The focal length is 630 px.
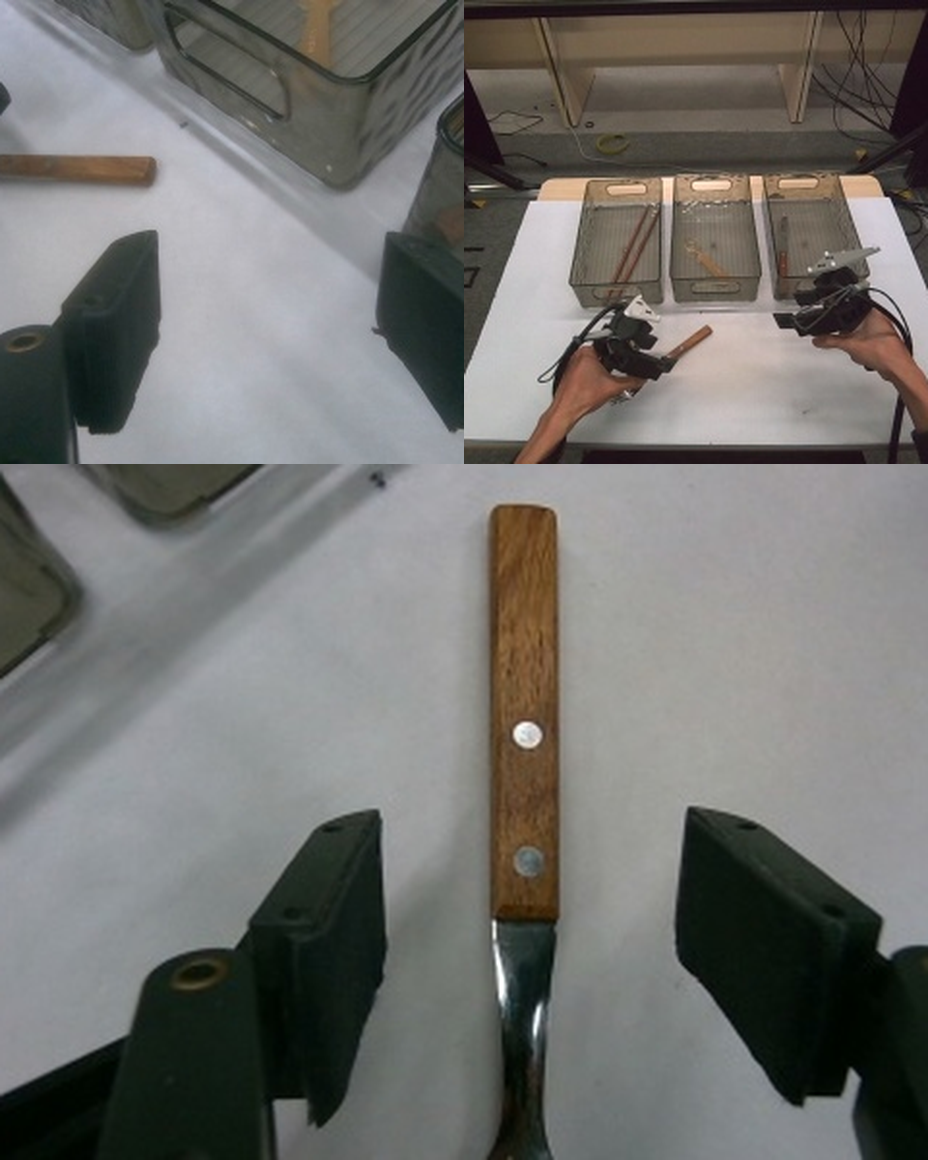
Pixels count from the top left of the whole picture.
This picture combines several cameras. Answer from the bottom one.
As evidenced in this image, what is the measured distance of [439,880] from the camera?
131mm

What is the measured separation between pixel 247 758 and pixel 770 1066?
110mm

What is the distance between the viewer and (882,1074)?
6.1 centimetres

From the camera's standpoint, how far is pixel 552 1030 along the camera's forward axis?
0.12 m

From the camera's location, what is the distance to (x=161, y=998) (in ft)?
0.20

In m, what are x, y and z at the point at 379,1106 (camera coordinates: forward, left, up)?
(0.117, 0.016, -0.055)

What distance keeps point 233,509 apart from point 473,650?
6.7 cm

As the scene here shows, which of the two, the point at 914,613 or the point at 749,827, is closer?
the point at 749,827

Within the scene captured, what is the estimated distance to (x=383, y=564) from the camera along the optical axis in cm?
15.1

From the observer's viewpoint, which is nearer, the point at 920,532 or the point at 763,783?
the point at 763,783

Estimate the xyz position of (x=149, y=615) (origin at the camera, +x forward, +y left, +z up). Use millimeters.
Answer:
(141, 70, 43)

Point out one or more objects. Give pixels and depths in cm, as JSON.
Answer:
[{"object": "wooden handle", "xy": [523, 711], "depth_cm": 13.1}]

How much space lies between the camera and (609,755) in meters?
0.14

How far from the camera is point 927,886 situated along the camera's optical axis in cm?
14.2

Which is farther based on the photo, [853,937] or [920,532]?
[920,532]

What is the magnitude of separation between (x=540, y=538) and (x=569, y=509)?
0.02 meters

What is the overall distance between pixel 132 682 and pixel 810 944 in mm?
136

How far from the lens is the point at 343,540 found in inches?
5.98
